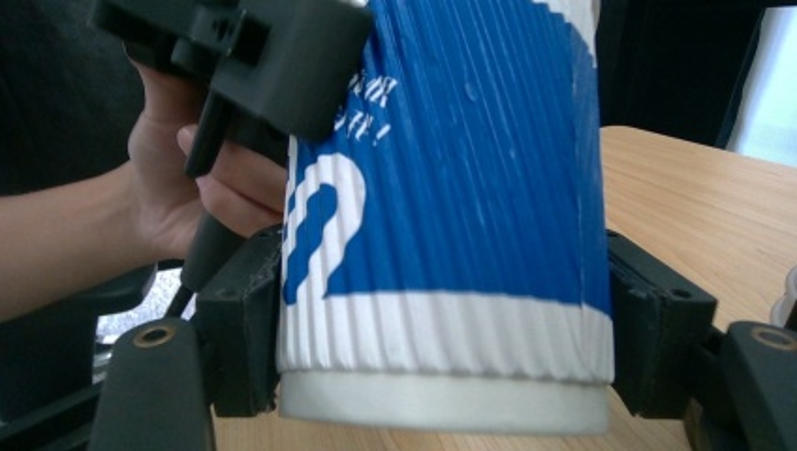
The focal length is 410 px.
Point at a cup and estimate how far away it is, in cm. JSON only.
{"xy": [442, 188], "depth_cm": 5.9}
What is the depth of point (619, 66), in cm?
135.9
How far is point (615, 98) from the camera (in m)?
1.40
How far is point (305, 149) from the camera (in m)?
0.08
